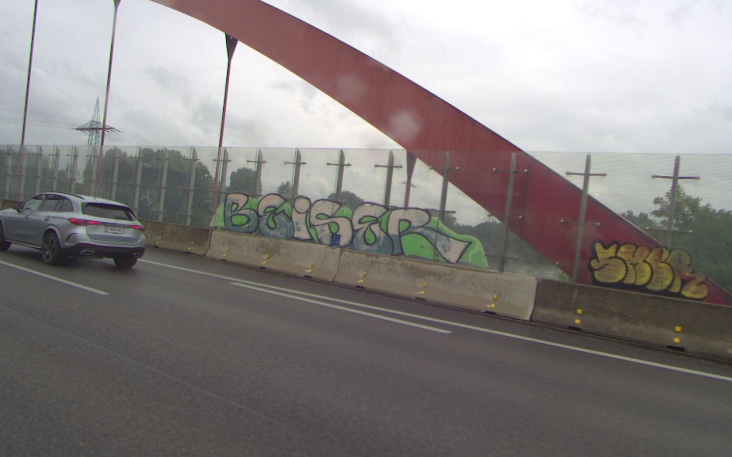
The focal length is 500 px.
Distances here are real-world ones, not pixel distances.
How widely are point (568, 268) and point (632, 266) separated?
1.73m

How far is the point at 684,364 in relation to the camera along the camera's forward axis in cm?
865

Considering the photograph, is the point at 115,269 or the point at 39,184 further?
the point at 39,184

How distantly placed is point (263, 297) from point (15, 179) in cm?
2754

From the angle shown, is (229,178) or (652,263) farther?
(229,178)

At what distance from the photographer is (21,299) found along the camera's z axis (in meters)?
7.44

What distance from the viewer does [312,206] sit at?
56.4ft

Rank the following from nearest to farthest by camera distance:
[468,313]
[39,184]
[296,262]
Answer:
[468,313]
[296,262]
[39,184]

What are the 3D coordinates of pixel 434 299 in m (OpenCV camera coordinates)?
(1.81, 1.80, 12.88)

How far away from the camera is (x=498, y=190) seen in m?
14.0

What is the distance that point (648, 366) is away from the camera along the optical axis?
7985 millimetres

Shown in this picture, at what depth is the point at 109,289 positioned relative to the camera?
9.31 meters

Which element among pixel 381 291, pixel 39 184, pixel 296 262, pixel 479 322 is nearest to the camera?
pixel 479 322

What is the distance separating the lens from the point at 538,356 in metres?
7.75

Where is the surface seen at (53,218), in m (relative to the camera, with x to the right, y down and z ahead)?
(-7.15, -0.20, 11.94)

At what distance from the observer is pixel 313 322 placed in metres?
8.42

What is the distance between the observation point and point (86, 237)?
10979 millimetres

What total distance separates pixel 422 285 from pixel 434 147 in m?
4.47

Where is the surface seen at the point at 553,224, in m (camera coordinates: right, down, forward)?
(5.05, -0.10, 13.01)

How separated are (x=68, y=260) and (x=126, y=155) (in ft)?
46.3

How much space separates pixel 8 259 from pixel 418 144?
11.1 metres

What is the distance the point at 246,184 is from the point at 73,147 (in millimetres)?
13808

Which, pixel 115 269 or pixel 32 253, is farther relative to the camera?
pixel 32 253
